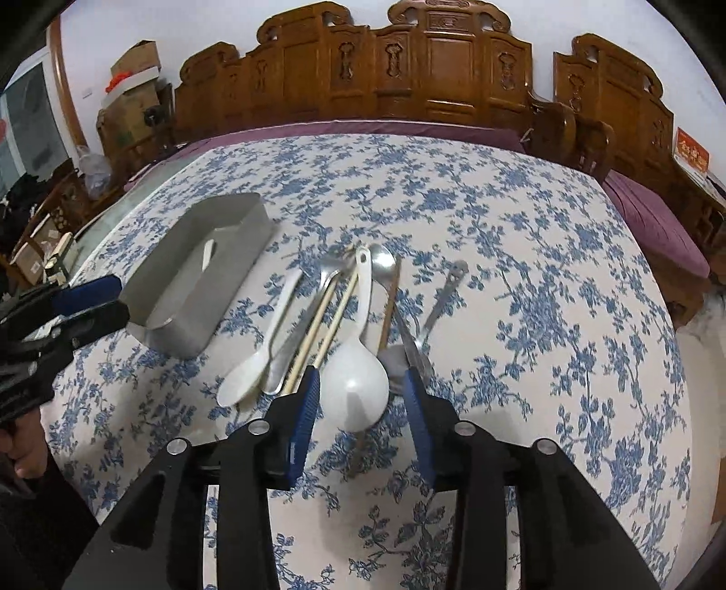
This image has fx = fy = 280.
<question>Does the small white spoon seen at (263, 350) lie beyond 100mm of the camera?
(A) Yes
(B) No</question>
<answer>(A) Yes</answer>
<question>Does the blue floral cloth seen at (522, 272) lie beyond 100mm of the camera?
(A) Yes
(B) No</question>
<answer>(A) Yes</answer>
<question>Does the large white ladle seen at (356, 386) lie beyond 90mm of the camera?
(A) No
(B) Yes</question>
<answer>(B) Yes</answer>
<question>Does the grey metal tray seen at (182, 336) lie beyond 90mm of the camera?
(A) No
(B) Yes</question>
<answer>(B) Yes</answer>
